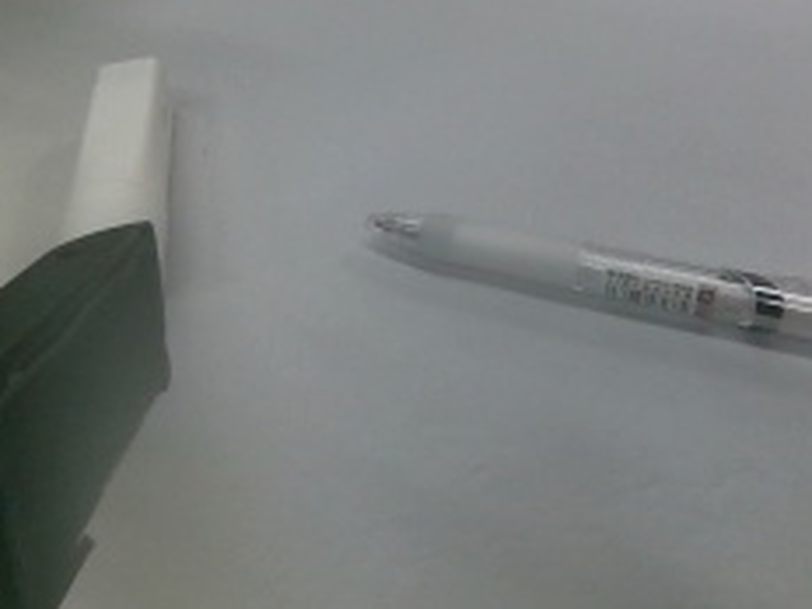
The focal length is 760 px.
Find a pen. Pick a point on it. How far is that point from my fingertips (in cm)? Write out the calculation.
Where the fingertips would meet: at (496, 246), depth ≈ 11.2 cm
Pen: at (698, 299), depth ≈ 16.3 cm
Forward = object depth - fingertip depth = 16.3 - 11.2 = 5.1 cm
Right of the fingertips ≈ 4.7 cm
Down from the fingertips ≈ 1.4 cm
Distance = sqrt(forward^2 + right^2 + down^2) = sqrt(5.1^2 + 4.7^2 + 1.4^2) = 7.1 cm
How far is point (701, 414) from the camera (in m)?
0.15
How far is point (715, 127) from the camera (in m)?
0.22
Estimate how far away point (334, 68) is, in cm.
25.9
